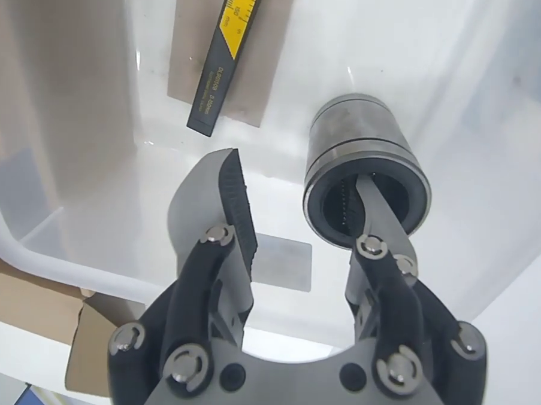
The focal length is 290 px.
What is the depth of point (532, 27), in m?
0.133
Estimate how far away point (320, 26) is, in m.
0.144
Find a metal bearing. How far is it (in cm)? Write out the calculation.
Location: (359, 134)
Edges: (304, 180), (414, 156)
Apparent span = sqrt((414 - 304)**2 + (180 - 156)**2) = 113 px
Actual span ~ 4.4 cm
Depth = focal length * actual span / apparent span = 290 * 4.4 / 113 = 11.3 cm
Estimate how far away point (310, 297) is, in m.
0.144
